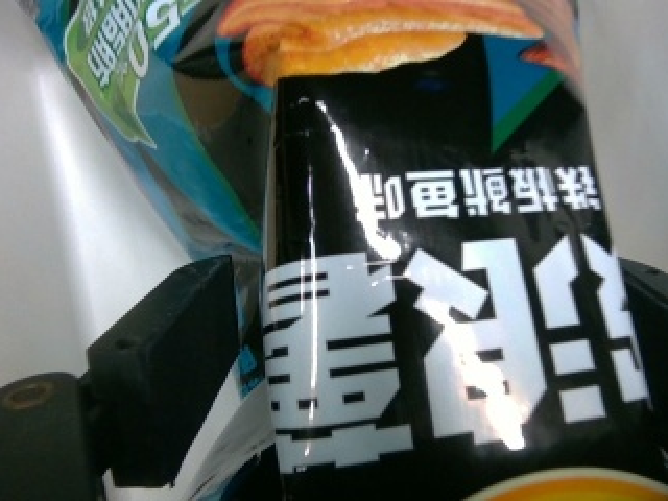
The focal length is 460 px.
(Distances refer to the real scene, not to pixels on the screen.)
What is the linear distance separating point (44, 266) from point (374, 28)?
124 millimetres

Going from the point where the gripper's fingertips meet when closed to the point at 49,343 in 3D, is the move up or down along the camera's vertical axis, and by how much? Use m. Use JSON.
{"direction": "down", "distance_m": 0.020}

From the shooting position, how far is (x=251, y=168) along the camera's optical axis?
8.8cm

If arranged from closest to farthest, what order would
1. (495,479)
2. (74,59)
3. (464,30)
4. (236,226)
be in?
(495,479) → (464,30) → (236,226) → (74,59)

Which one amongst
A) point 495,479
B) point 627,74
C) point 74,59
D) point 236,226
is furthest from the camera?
point 627,74

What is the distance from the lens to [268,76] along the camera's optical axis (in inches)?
2.78

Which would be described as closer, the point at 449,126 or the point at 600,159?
the point at 449,126

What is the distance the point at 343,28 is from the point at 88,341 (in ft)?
0.416

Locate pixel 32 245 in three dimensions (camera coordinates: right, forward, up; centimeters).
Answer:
(-8.9, 14.1, 0.2)

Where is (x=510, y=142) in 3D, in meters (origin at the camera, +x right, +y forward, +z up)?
(0.027, 0.067, 0.016)

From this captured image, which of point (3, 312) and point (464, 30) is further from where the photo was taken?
point (3, 312)

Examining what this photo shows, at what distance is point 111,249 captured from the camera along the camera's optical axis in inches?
6.01

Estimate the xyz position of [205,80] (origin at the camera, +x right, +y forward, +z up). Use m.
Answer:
(-0.022, 0.082, 0.030)

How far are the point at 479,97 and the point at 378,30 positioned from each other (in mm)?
18

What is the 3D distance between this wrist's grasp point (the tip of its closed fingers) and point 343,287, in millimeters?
61

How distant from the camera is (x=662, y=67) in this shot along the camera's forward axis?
12.7 cm

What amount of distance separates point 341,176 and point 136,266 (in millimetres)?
113

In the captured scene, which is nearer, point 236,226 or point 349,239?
point 349,239

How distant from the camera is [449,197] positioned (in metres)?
0.064

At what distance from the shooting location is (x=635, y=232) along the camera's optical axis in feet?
0.480

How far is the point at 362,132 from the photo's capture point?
6.3 centimetres

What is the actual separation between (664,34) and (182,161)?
139 millimetres

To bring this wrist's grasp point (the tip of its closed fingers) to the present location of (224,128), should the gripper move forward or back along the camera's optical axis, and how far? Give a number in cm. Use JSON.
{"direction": "back", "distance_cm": 2.5}

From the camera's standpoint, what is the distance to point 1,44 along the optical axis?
143 millimetres

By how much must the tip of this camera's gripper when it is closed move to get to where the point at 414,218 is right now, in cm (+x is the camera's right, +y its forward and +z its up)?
(-0.8, -5.4, 1.1)

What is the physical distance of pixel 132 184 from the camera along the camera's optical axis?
0.513 ft
